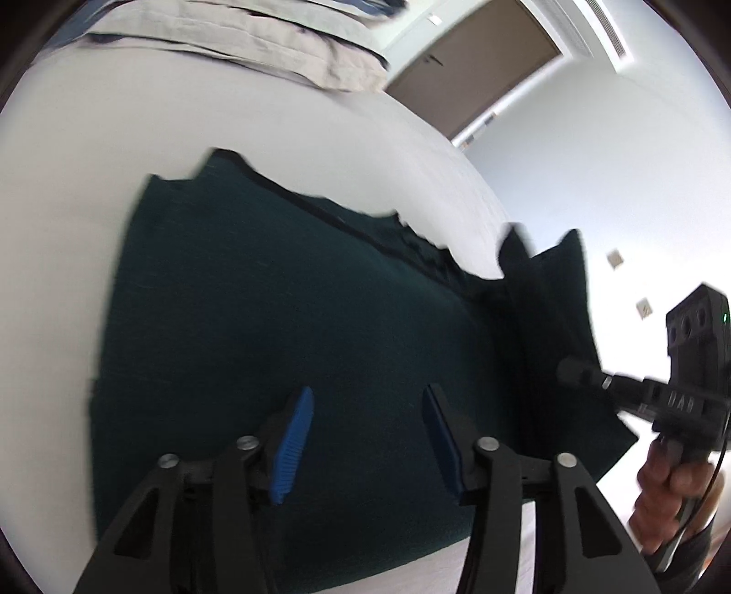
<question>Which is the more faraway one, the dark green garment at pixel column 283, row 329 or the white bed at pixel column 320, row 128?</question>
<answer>The white bed.</answer>
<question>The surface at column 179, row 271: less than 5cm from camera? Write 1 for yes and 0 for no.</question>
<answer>0</answer>
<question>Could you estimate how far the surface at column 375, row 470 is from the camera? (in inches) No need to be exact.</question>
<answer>Roughly 5in.</answer>
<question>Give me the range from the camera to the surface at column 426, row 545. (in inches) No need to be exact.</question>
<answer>Roughly 5in.</answer>
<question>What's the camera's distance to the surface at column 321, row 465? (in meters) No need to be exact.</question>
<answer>Roughly 0.12m.</answer>
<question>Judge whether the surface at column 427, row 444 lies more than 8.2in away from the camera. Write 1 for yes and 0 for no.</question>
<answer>0</answer>
